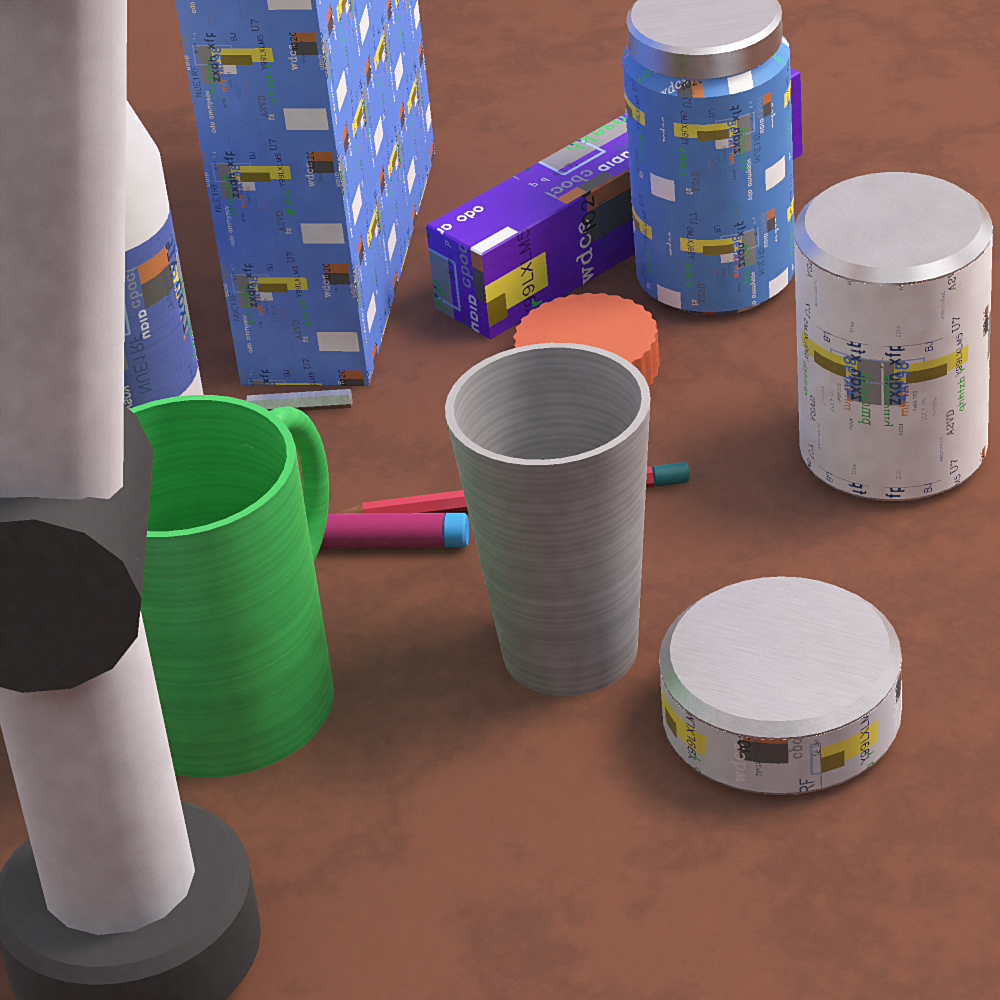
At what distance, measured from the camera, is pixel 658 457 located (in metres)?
1.184

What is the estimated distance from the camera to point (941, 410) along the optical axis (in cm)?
111.9

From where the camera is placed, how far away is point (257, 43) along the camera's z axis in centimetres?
114.1

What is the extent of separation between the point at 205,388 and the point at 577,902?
347mm

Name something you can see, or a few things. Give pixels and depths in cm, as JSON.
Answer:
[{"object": "jar", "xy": [710, 152], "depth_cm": 120.1}, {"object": "cup", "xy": [557, 509], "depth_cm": 101.2}]

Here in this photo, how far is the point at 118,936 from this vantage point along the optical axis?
951 millimetres

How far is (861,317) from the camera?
109.3 cm

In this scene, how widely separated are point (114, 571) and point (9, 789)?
0.240m

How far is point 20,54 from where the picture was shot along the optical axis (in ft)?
2.475

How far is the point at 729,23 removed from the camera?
1.190 meters

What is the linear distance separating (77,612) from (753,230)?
1.514 feet

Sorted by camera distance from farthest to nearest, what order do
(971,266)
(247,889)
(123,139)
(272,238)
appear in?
(272,238)
(971,266)
(247,889)
(123,139)

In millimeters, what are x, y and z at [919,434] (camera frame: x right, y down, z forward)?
(160, -25, 1123)

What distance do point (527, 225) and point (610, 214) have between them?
4.9 centimetres

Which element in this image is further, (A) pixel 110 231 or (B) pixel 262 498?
(B) pixel 262 498

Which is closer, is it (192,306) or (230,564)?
(230,564)

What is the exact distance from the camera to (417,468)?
1191 millimetres

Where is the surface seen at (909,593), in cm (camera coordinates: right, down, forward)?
(15.4, 3.5, 110.5)
